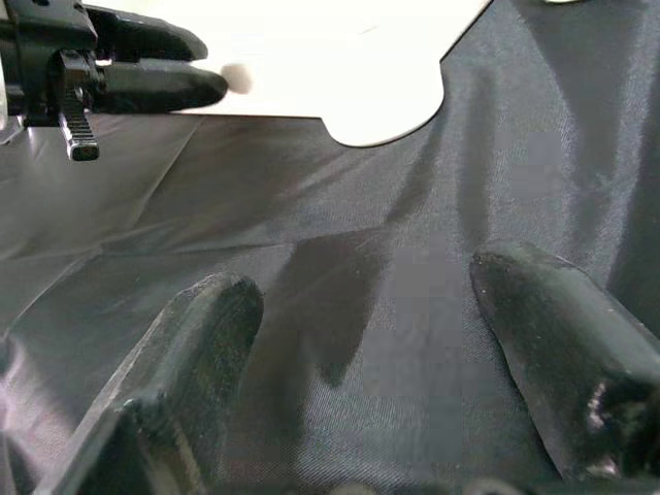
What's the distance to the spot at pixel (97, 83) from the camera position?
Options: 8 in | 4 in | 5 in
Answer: 8 in
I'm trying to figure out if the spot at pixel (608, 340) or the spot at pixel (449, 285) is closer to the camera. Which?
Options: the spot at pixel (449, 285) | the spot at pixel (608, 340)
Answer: the spot at pixel (608, 340)
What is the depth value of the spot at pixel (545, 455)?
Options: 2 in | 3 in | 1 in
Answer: 3 in
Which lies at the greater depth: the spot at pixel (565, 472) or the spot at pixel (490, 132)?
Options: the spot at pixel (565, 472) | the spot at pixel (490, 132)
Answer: the spot at pixel (490, 132)
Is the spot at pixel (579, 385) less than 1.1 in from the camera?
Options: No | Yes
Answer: No
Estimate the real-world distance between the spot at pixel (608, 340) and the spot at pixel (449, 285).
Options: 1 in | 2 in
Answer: 2 in
